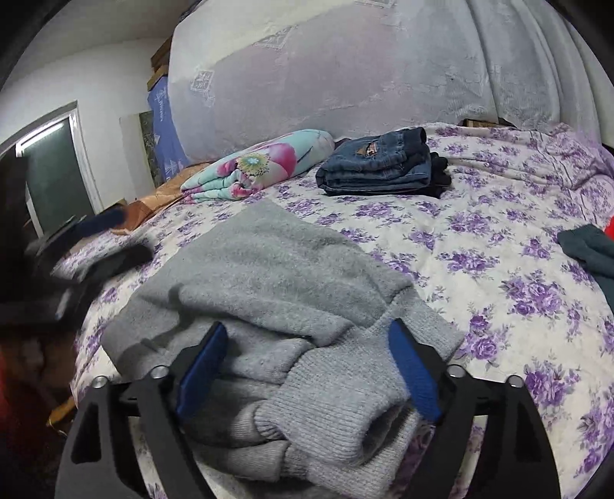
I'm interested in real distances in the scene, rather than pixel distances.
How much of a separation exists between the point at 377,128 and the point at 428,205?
49.0 centimetres

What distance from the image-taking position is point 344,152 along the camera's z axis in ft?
1.565

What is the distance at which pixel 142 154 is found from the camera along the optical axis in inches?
55.10

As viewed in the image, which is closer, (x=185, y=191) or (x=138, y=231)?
(x=138, y=231)

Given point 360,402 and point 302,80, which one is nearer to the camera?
point 360,402

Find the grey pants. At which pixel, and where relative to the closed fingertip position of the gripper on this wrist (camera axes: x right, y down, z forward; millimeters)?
(269, 307), offset (-22, -12, -7)

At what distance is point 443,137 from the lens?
0.494 m

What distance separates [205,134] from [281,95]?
0.497 m

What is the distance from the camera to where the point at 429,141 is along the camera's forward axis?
0.514m

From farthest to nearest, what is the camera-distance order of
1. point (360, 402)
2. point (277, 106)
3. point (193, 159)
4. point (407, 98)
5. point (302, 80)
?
1. point (193, 159)
2. point (277, 106)
3. point (302, 80)
4. point (407, 98)
5. point (360, 402)

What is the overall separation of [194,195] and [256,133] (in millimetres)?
421

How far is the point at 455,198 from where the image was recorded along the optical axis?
13.44 inches

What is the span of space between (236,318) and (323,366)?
56mm

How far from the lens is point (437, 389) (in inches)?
2.37

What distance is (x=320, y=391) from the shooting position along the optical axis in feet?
0.275

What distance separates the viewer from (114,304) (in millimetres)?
270

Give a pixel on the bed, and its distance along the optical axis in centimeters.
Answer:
(480, 250), 21.5 centimeters

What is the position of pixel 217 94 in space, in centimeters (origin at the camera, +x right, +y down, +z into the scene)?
(-42.6, -78.0, 84.0)

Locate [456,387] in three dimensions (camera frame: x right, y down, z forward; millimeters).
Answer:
(47, 40, 57)
